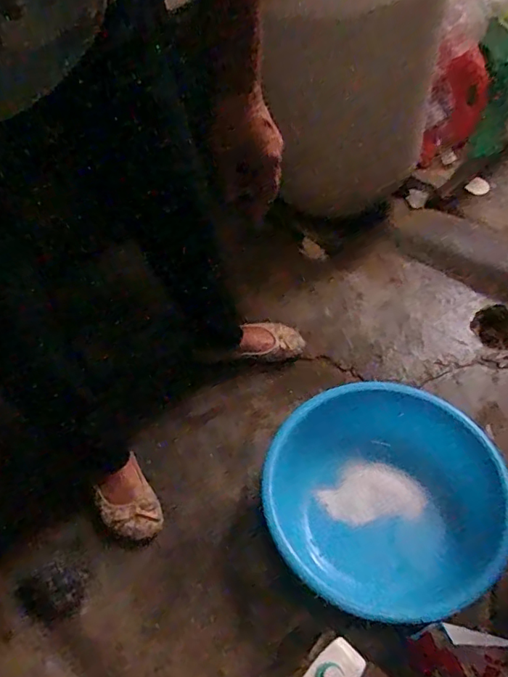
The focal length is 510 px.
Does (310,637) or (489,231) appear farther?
(489,231)

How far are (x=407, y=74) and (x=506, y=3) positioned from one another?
17.83 inches

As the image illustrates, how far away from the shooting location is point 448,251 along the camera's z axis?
1.257 meters

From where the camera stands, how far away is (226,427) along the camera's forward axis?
3.306 feet

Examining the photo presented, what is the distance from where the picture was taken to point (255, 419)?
1.013 metres

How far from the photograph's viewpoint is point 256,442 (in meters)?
0.998

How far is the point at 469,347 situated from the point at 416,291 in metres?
0.178

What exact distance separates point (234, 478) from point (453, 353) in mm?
516

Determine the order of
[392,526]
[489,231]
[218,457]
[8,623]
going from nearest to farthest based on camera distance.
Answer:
[8,623]
[392,526]
[218,457]
[489,231]

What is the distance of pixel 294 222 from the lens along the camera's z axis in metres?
1.200

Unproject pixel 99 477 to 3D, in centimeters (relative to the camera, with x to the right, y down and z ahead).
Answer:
(-26.5, 24.0, 87.9)

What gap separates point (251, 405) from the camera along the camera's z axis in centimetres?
102.1

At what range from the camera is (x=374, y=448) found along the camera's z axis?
0.923m

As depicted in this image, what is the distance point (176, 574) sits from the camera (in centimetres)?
85.6

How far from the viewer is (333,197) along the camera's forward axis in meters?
1.176

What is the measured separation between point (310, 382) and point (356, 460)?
0.615 feet

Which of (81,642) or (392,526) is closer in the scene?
(81,642)

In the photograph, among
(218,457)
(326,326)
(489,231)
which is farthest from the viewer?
(489,231)

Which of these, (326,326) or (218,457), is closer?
(218,457)

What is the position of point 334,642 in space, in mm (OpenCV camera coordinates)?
(93, 350, 578)

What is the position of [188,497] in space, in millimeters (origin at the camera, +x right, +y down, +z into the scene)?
(-121, 293, 939)

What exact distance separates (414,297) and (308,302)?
9.33 inches

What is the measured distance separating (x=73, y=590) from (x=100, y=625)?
67 millimetres
